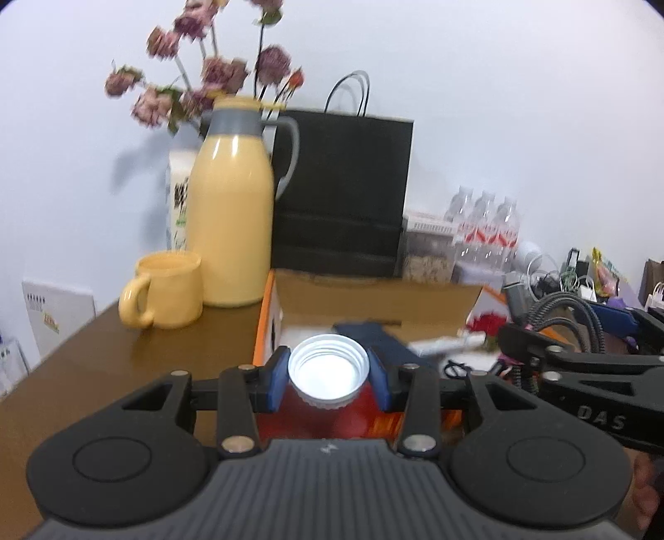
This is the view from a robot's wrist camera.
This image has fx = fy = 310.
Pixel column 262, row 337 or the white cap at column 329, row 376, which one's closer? the white cap at column 329, row 376
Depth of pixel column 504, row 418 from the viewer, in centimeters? ~6.3 cm
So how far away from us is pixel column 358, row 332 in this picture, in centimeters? ~33.5 cm
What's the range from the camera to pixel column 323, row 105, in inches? ~23.5 in
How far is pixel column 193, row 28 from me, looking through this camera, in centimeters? ~32.9 cm
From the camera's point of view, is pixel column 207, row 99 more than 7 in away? yes
